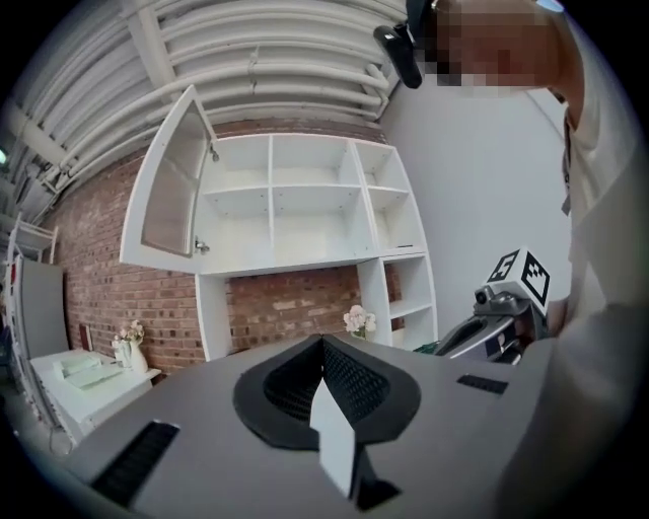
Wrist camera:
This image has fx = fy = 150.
[request] Which is further off, the spot at <447, 215> or the spot at <193, 302>?
[reply] The spot at <447, 215>.
[request] Straight-line distance, the spot at <447, 215> to the spot at <360, 212>?
[reply] 63.2 cm.
[request] What distance is the spot at <428, 150> from the camera at?
[reply] 80.0 cm.
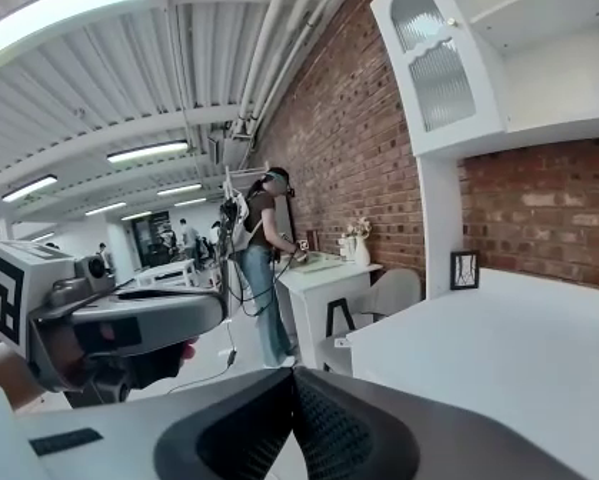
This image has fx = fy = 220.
[request] Which is further off, the spot at <263, 92> or the spot at <425, 307>?
[reply] The spot at <263, 92>.
[request] Straight-line distance, the spot at <205, 213> to the spot at <339, 99>?
[reply] 338.3 cm.
[request] What distance is the spot at <339, 99> from the camera at?
[reply] 143.1 cm.
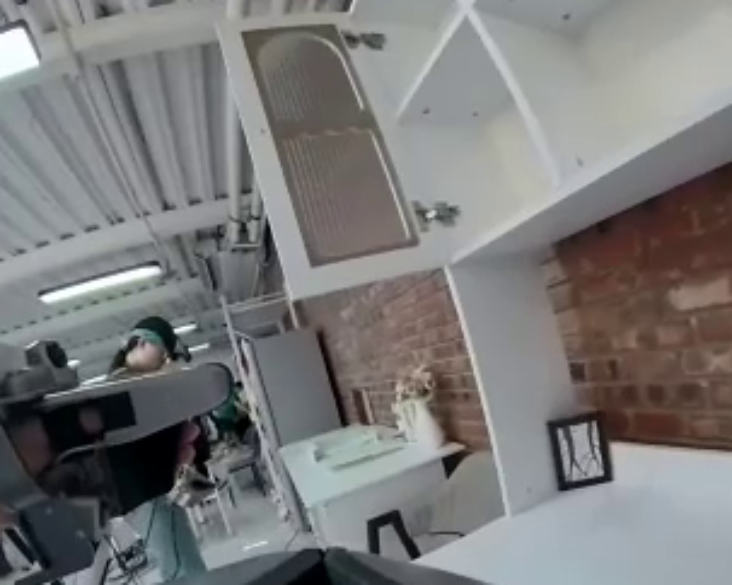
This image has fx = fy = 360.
[request] Which is further off, the spot at <436, 95> or the spot at <112, 129>?
[reply] The spot at <112, 129>.
[request] Straight-line distance, the spot at <204, 93> to the spot at <460, 373>?
[reply] 216.9 cm.
[request] What distance is the spot at <460, 373> from the camera at?
[reply] 125.3 cm.
